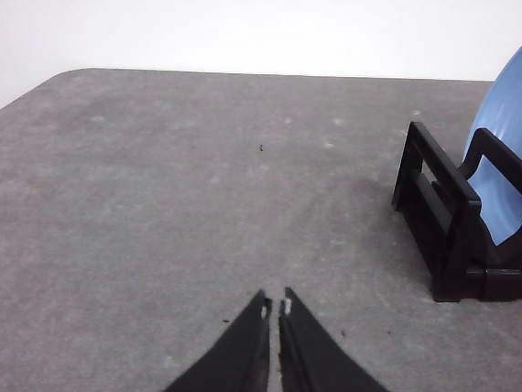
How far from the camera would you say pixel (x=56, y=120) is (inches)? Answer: about 21.0 in
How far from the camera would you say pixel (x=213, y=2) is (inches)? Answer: about 25.9 in
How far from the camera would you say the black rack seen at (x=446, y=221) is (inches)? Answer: about 11.0 in
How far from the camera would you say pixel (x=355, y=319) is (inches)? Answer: about 10.3 in
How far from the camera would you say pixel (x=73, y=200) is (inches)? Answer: about 14.9 in
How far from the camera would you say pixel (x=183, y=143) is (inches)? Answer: about 18.8 in
